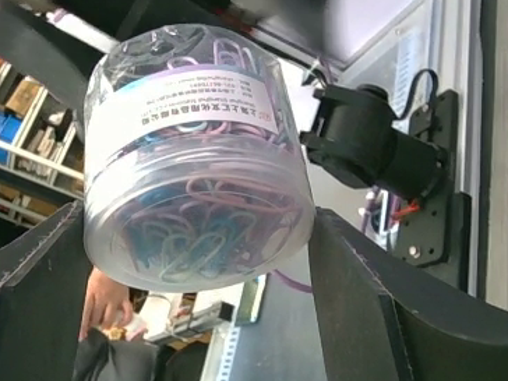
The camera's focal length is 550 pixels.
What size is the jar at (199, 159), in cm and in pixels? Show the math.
Physical size ≈ 7.3 cm
Endpoints: (199, 24), (199, 290)
Apparent size = 290 − 24 = 266 px
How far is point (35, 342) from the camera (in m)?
0.10
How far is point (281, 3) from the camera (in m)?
0.15
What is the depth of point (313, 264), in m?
0.15
